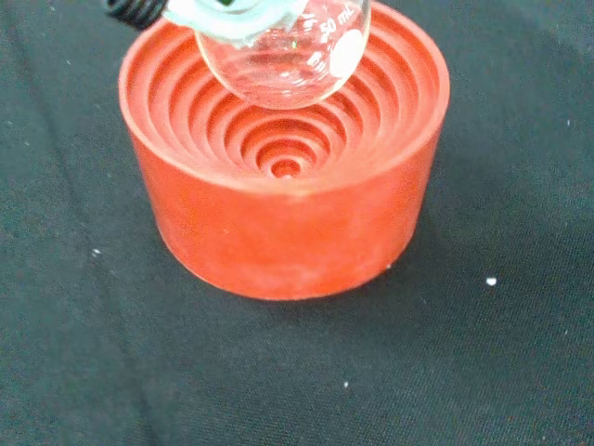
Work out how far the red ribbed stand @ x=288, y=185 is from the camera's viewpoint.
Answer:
It's 13.7 centimetres away.
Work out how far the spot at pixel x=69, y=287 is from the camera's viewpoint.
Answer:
It's 17.3 centimetres away.
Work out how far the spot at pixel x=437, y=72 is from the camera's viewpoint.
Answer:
It's 16.5 centimetres away.
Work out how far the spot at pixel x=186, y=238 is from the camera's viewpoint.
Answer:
It's 16.3 centimetres away.
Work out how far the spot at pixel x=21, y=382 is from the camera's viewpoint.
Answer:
It's 15.4 centimetres away.
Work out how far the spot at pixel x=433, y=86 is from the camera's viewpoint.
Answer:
It's 16.5 centimetres away.
